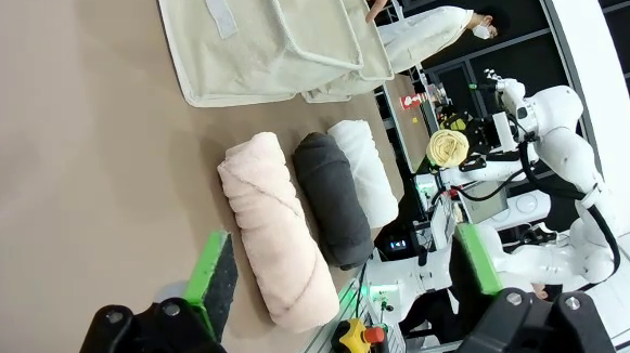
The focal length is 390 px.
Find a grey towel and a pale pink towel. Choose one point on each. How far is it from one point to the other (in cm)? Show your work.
Grey towel: pixel (322, 166), depth: about 55.1 cm
Pale pink towel: pixel (288, 263), depth: about 37.9 cm
Offset in the image plane: about 8.8 cm
Depth offset = 55.1 - 37.9 = 17.2 cm
Total distance = sqrt(offset in the image plane^2 + depth offset^2) = sqrt(8.8^2 + 17.2^2) = 19.3 cm
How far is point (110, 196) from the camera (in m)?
0.27
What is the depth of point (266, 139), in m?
0.40
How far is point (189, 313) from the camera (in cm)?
9.0
